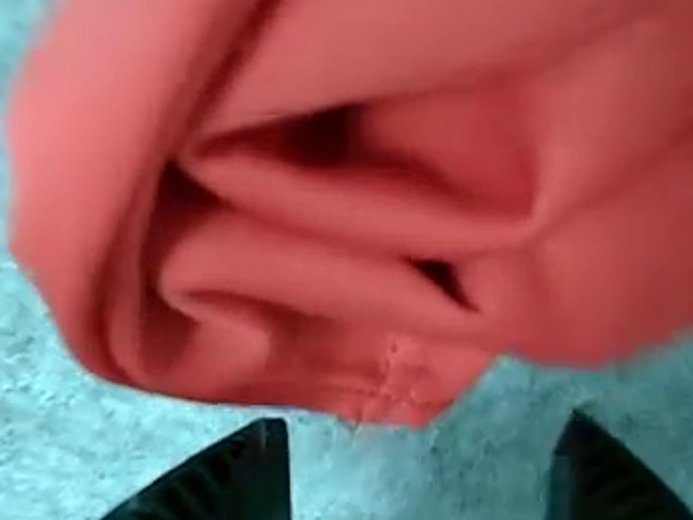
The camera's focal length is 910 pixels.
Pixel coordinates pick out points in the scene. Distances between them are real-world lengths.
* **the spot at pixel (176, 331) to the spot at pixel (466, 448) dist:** 7.0 cm.
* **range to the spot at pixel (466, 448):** 14.7 cm.
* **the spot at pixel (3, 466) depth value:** 14.2 cm.
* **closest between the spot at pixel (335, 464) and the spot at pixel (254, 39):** The spot at pixel (254, 39).
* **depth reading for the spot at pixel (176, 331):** 9.3 cm.
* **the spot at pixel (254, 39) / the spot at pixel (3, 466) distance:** 9.7 cm.
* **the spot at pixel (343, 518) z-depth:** 15.5 cm.
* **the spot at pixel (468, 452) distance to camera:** 14.8 cm.
